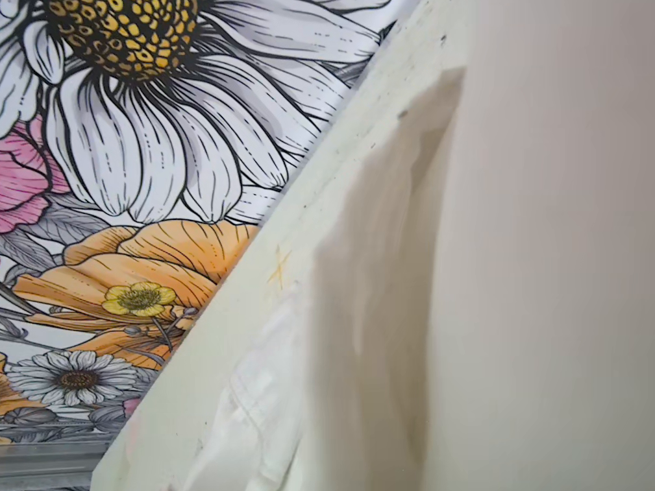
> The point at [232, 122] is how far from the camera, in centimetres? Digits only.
33.3
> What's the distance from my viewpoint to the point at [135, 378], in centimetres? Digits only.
59.5
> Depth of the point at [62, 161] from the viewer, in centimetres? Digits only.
34.5
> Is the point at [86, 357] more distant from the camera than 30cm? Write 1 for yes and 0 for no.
1
